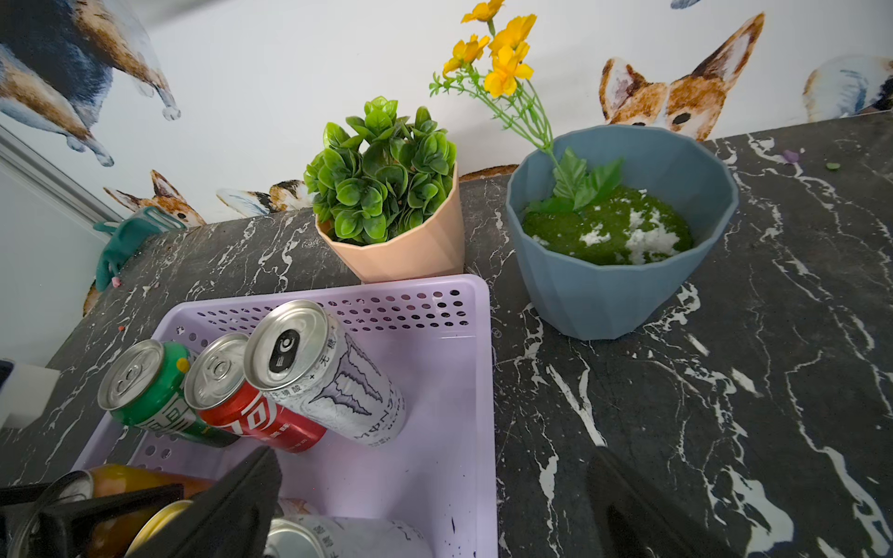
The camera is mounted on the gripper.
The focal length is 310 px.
Operator: If the wrist camera were aimed at the slim silver can at (308, 365), which way should it pan to aim at the green can at (141, 392), left or right?
1: right
2: left
Robot: 2
Operator: Suppose someone pokes the green can at (141, 392) so it slides right in the picture; does it go toward the centre or away from the centre of the frame?
1: away from the centre
2: toward the centre
Robot: 2
